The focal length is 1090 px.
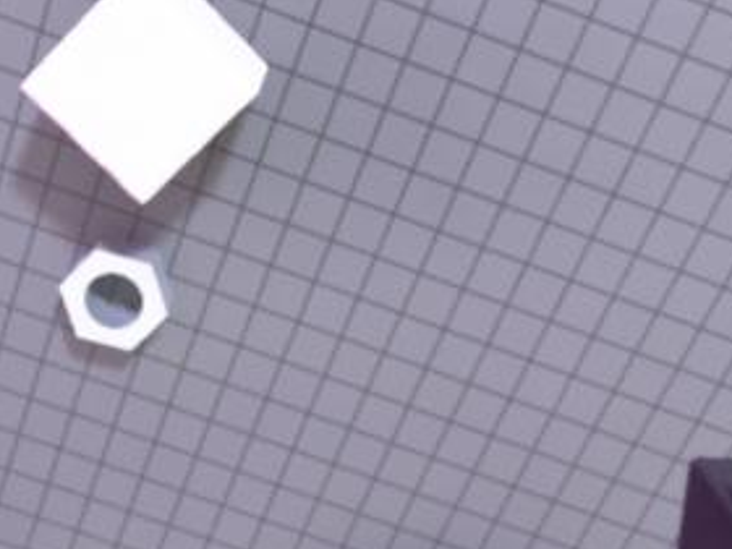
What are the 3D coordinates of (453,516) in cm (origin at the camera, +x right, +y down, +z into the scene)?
(1.9, 5.4, 24.6)

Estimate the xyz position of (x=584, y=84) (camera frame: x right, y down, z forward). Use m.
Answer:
(0.041, -0.036, 0.213)

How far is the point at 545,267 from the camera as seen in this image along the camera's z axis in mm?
226

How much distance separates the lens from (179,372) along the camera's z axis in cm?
23.2

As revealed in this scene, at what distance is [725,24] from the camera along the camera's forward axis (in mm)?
210

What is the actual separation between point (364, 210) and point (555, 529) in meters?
0.086

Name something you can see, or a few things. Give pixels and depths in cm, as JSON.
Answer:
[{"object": "block", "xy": [147, 77], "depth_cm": 18.1}, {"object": "nut", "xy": [108, 317], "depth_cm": 22.2}]

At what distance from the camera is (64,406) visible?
23.5 centimetres

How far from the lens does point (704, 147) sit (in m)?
0.218

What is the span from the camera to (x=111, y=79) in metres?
0.181

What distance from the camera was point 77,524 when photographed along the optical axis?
9.65 inches

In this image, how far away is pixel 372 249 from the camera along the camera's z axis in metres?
0.224
